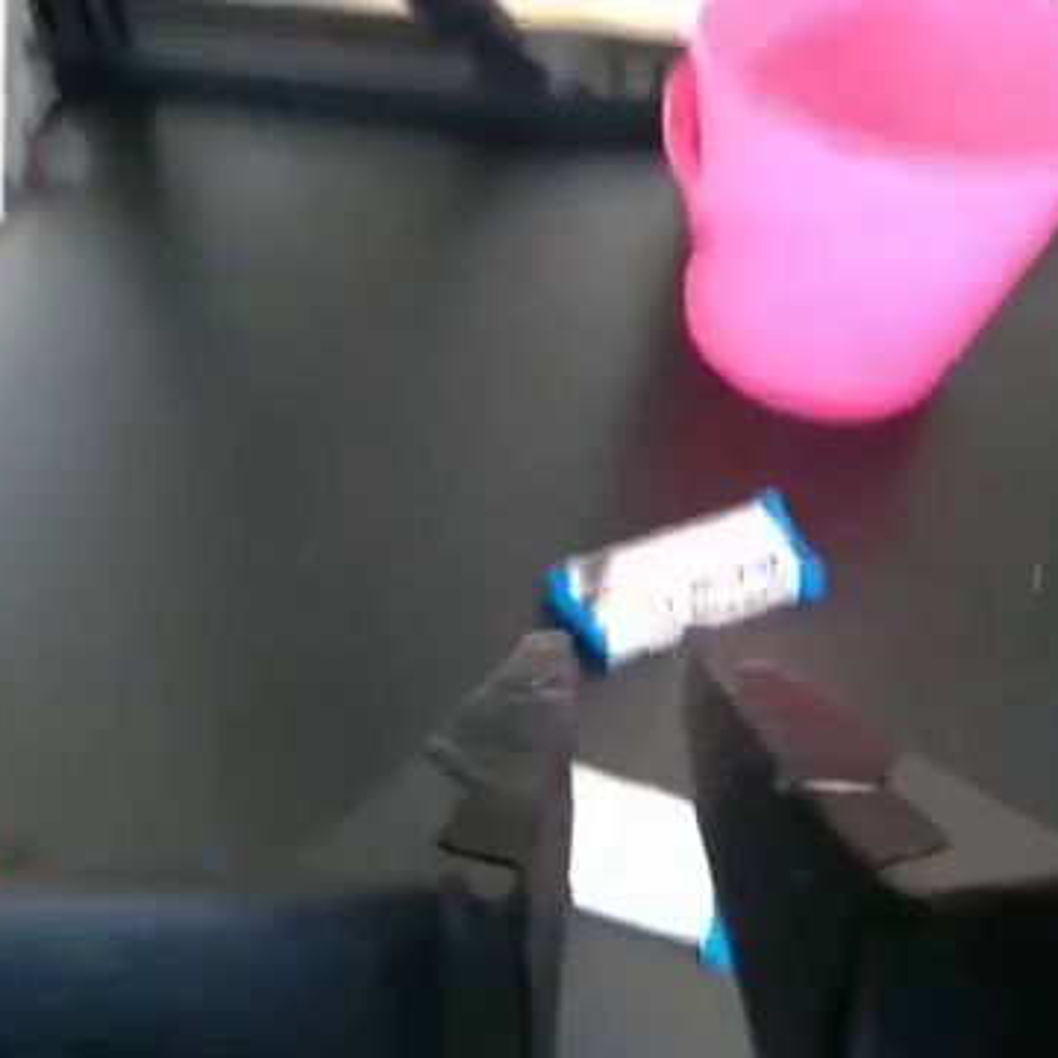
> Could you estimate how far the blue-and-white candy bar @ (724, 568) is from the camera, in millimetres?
315 millimetres
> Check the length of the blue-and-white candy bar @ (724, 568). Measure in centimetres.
8.6 centimetres
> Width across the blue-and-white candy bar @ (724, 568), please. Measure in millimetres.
33 millimetres
